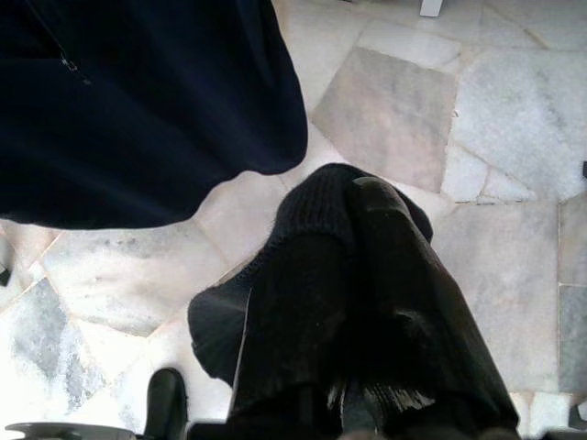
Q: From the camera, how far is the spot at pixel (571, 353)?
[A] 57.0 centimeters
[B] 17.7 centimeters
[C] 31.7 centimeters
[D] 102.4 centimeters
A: [A] 57.0 centimeters
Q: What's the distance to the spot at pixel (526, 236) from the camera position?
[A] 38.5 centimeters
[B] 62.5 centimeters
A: [B] 62.5 centimeters
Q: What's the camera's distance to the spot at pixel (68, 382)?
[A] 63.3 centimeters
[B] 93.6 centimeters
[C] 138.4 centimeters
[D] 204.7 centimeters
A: [A] 63.3 centimeters
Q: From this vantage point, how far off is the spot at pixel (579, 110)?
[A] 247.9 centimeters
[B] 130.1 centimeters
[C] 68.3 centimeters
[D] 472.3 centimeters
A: [C] 68.3 centimeters
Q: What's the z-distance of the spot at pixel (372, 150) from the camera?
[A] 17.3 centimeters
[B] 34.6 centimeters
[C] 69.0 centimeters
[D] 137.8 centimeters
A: [C] 69.0 centimeters
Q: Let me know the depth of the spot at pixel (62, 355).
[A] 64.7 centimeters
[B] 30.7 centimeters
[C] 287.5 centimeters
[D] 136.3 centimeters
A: [A] 64.7 centimeters
